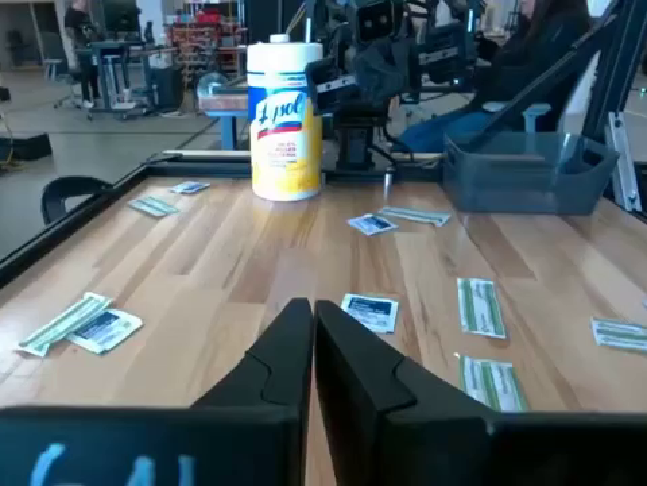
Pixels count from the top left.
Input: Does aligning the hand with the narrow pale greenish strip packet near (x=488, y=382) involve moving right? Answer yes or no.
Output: Yes
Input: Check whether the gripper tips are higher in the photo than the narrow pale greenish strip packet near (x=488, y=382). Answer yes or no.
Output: Yes
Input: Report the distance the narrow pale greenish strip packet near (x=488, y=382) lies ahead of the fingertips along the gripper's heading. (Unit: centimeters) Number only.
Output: 16.5
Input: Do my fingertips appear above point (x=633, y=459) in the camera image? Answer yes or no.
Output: Yes
